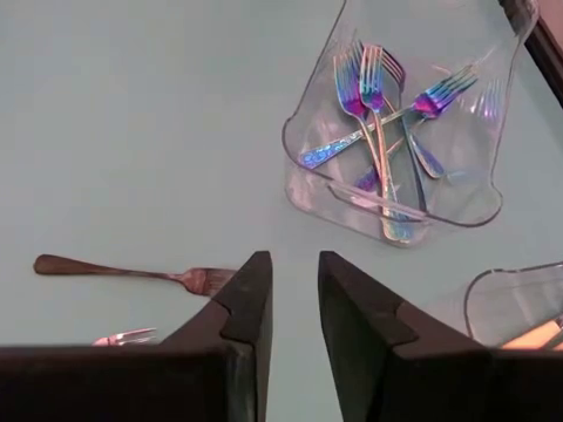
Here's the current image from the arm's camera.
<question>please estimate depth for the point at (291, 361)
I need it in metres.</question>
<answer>0.328 metres</answer>
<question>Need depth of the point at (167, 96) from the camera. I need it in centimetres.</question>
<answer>42.1 centimetres</answer>
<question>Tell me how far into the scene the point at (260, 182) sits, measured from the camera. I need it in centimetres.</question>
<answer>38.9 centimetres</answer>
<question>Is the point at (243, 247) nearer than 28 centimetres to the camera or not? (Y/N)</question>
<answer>N</answer>
